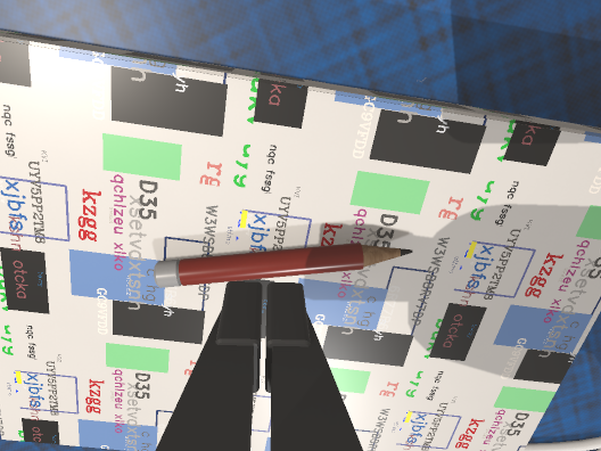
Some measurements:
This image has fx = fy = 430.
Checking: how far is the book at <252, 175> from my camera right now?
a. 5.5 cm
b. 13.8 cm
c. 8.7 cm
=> b. 13.8 cm
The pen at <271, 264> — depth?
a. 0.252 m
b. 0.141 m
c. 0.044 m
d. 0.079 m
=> b. 0.141 m
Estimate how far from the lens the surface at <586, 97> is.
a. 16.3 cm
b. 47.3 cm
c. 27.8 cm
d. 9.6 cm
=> a. 16.3 cm
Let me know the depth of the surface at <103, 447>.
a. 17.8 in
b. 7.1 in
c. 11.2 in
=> b. 7.1 in
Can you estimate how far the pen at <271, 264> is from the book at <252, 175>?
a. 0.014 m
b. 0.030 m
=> b. 0.030 m
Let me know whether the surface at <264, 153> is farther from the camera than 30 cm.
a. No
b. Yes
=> a. No
